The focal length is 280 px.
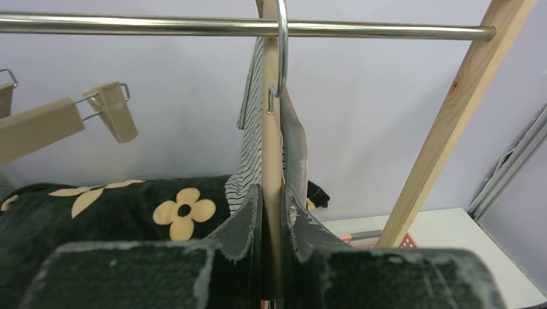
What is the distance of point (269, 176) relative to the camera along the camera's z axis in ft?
0.456

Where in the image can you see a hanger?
(271, 148)

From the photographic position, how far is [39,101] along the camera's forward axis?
467 mm

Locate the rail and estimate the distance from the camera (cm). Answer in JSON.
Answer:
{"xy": [129, 26], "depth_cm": 14.2}

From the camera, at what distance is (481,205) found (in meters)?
0.843

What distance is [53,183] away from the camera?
56.9cm

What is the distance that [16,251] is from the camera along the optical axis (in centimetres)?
40.9

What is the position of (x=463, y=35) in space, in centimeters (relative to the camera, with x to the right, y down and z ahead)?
(13.4, -8.6, 19.9)

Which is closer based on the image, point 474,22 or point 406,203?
point 406,203

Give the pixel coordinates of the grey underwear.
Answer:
(248,167)

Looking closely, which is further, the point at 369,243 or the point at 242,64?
the point at 369,243

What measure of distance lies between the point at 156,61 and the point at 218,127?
0.168m

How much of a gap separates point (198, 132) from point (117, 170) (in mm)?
194

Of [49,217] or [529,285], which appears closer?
[49,217]

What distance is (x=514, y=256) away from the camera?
772 mm

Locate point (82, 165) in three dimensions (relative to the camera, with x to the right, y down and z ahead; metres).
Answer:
(-0.399, 0.021, 0.563)

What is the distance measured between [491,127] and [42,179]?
1.031 meters

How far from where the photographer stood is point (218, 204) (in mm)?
502

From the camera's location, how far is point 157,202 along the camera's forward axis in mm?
485

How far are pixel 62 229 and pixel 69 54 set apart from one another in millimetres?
277
